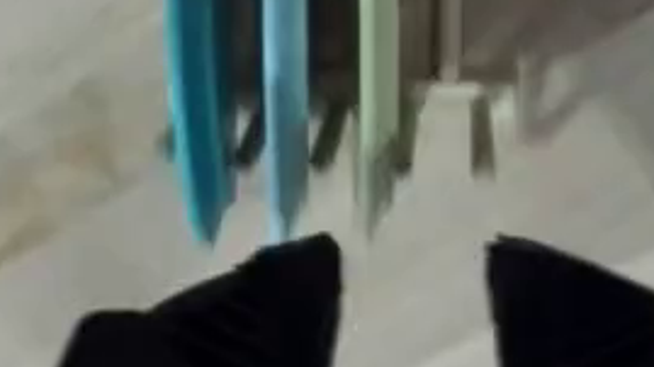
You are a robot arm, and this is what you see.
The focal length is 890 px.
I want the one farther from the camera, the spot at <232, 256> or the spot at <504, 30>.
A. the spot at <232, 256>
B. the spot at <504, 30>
A
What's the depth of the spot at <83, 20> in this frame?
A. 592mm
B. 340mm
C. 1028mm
B
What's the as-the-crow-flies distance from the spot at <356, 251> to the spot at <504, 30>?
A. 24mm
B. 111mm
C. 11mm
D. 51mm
B
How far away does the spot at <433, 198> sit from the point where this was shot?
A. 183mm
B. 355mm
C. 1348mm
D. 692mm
B
